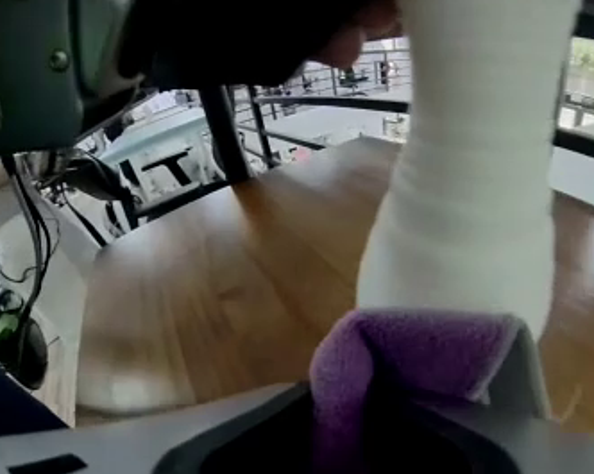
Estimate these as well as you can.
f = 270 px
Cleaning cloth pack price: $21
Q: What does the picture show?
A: A gripper holds a purple cloth near a tall white object above a wooden table.
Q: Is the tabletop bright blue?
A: No, it's brown wood.
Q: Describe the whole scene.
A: A brown wooden tabletop fills the middle of the view, with a fuzzy purple cloth at the gripper and a tall white ribbed object on the right. Dark railings and a bright open area are visible in the background. Cables and dark equipment sit along the left side.
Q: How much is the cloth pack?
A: The cloth pack costs $21.
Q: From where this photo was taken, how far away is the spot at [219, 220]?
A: That's 414 millimetres.
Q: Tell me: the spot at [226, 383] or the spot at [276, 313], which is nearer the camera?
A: Closer: the spot at [226, 383]
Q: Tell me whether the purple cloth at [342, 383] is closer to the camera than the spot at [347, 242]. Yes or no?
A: yes
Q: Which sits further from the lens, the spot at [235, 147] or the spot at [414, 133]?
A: The spot at [235, 147], I'd say.
